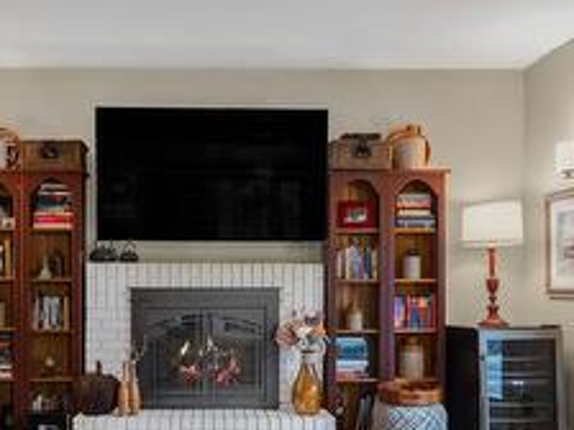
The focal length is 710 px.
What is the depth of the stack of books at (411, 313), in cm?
470.9
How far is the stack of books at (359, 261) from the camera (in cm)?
471.1
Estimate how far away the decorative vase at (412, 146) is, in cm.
459.4
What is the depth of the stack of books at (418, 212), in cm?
468.8
